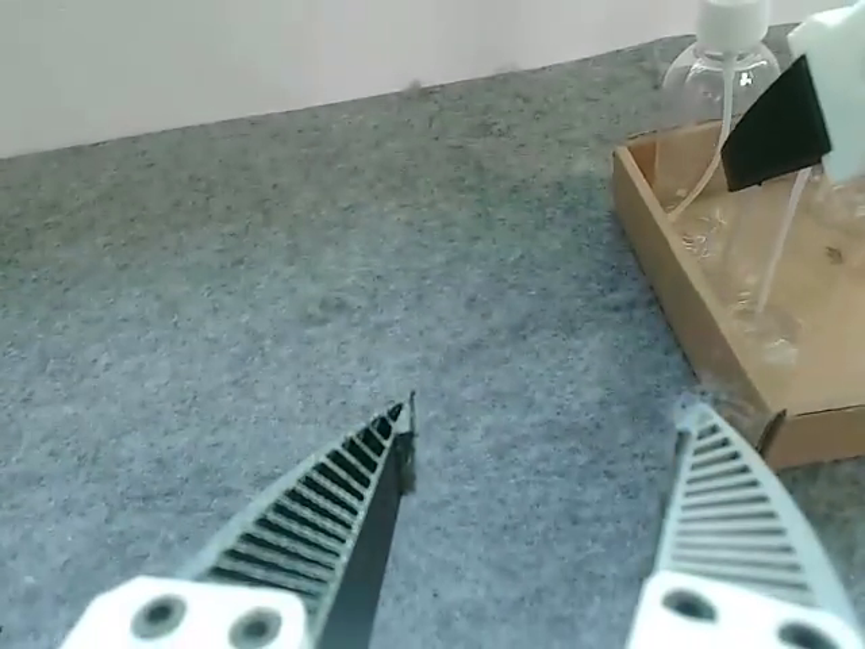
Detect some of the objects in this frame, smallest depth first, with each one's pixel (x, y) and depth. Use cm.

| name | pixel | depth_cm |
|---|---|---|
| brown cardboard box | [811, 410] | 18.6 |
| clear plastic bottle | [729, 65] | 21.8 |

